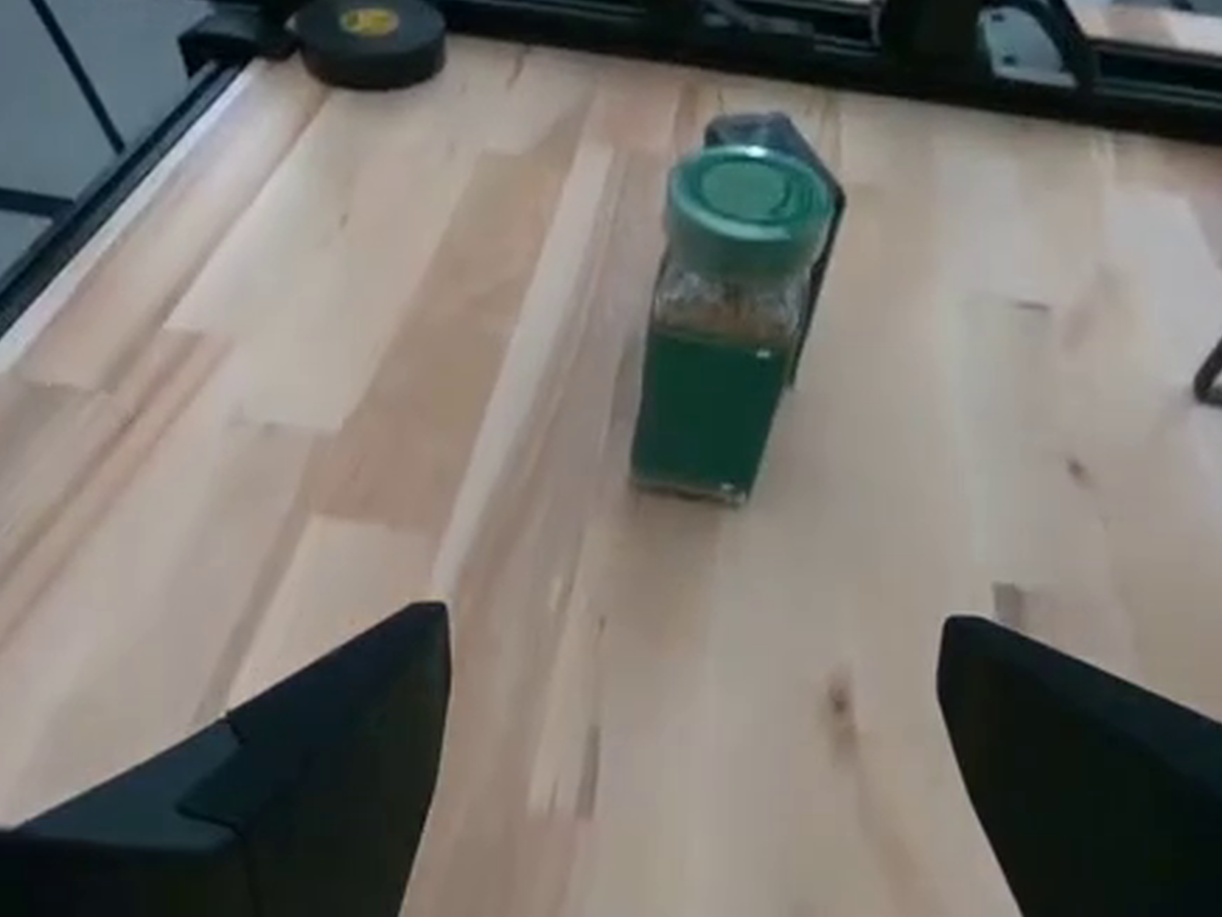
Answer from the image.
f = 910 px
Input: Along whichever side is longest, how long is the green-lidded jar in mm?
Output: 135 mm.
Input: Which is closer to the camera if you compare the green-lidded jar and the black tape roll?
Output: The green-lidded jar.
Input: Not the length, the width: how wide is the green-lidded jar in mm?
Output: 45 mm.
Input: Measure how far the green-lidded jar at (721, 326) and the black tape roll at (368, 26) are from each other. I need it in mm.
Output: 344 mm.
